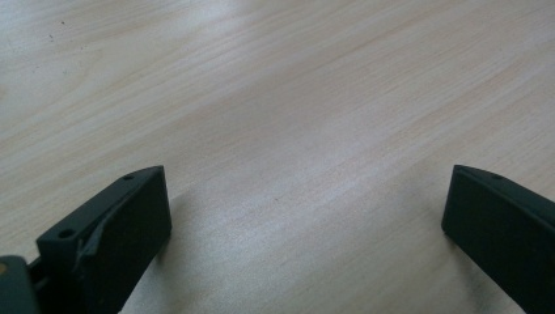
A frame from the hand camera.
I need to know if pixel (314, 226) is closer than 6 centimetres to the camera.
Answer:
No.
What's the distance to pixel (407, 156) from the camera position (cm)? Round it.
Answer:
12 centimetres.
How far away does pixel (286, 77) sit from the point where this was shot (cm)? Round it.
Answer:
13 centimetres.
